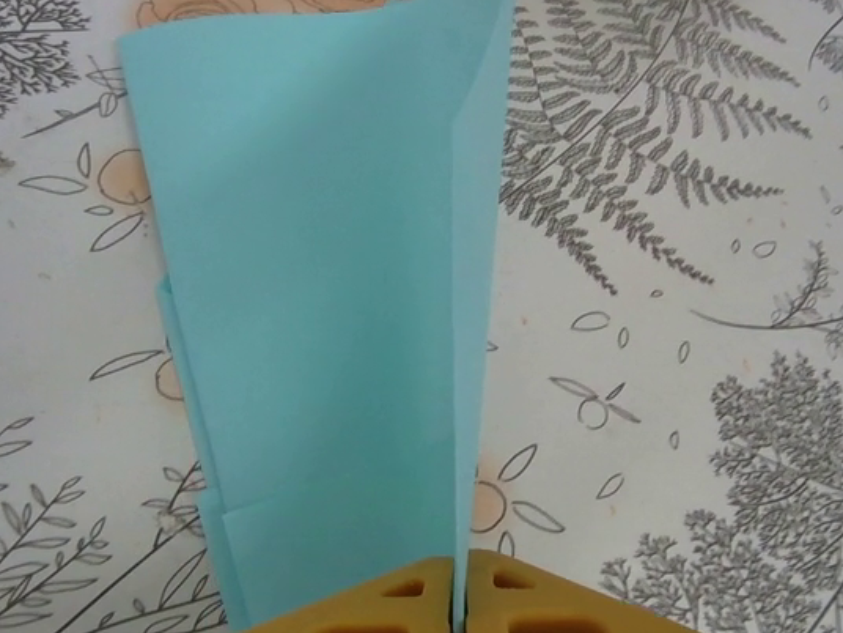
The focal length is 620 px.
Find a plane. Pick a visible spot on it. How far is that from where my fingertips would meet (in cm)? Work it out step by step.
Where the fingertips would meet: at (458, 583), depth ≈ 9.3 cm
Plane: at (329, 290), depth ≈ 11.6 cm
Ahead = object depth - fingertip depth = 11.6 - 9.3 = 2.3 cm
Right of the fingertips ≈ -2.4 cm
Down from the fingertips ≈ -4.7 cm
Straight-line distance = √(ahead² + right² + down²) = √(2.3² + (-2.4)² + (-4.7)²) = 5.8 cm
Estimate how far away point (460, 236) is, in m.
0.130
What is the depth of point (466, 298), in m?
0.126
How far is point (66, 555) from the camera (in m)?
0.094
